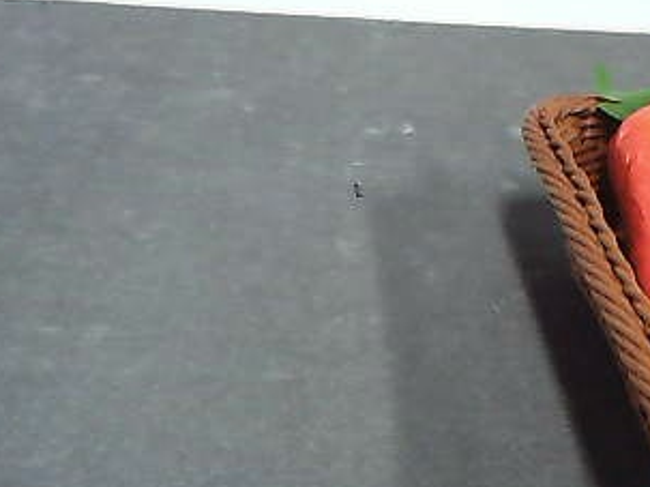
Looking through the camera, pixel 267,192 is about 47.5 cm away.
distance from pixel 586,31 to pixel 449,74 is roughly 15.6 cm
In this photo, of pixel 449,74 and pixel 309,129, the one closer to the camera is pixel 309,129.
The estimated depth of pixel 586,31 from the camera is 72.5 cm.
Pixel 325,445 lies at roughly 31.4 cm from the camera.
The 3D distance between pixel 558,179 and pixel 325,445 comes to 12.8 cm.
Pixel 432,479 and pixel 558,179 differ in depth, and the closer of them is pixel 432,479.
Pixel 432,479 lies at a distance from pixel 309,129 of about 28.2 cm.
